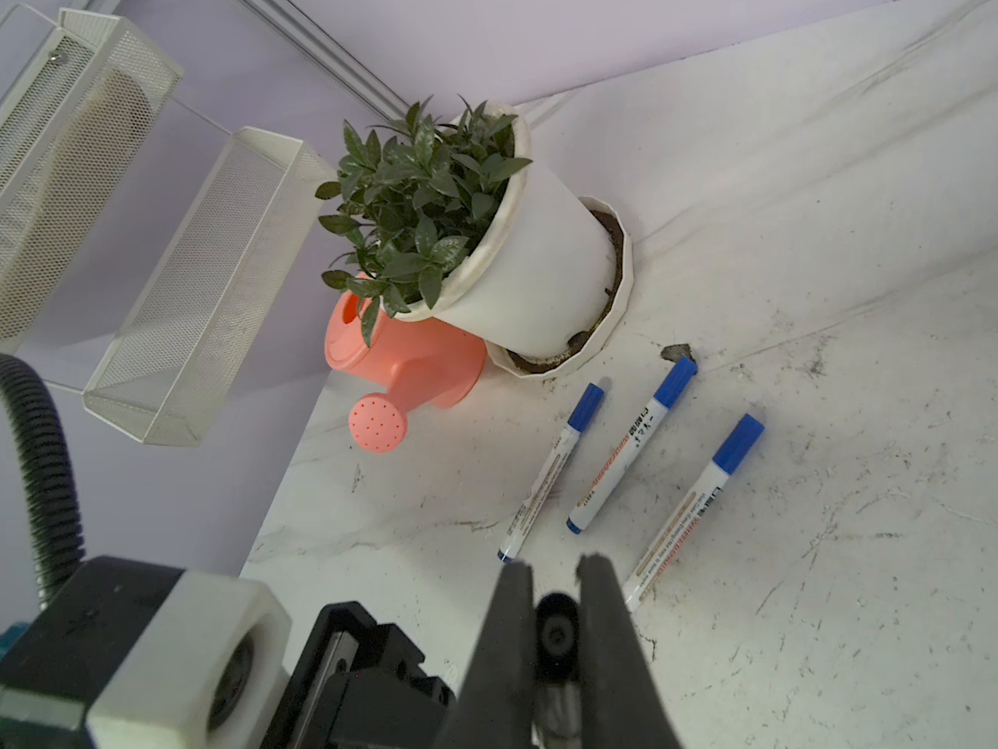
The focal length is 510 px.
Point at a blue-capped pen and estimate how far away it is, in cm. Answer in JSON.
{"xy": [593, 396], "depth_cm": 38.3}
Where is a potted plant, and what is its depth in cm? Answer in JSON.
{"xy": [482, 248], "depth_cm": 31.0}
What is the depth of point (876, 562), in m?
0.247
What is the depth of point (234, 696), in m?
0.118
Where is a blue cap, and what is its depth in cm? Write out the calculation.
Location: (739, 443)
Edges: (721, 467), (755, 419)
Apparent span = sqrt((755 - 721)^2 + (467 - 419)^2) = 59 px
Physical span: about 3.3 cm
Distance = focal length * physical span / apparent span = 510 * 3.3 / 59 = 28.5 cm
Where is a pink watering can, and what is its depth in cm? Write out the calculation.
Location: (422, 361)
Edges: (328, 363), (458, 401)
Apparent span = sqrt((458 - 328)^2 + (401 - 363)^2) = 135 px
Physical span: about 12.1 cm
Distance = focal length * physical span / apparent span = 510 * 12.1 / 135 = 45.7 cm
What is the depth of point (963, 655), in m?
0.217
